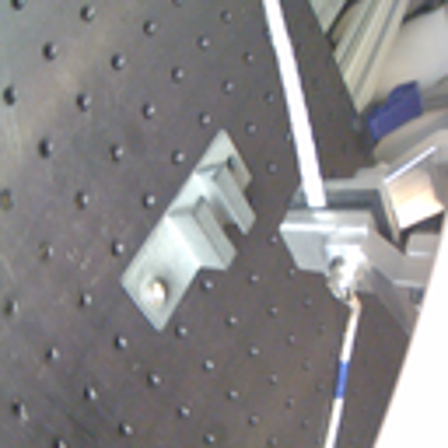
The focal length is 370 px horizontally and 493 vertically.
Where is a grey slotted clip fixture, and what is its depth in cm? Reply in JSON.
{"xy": [194, 246], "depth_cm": 19.2}
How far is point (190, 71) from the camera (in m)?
0.202
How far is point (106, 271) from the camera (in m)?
0.172
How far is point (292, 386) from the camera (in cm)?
25.2
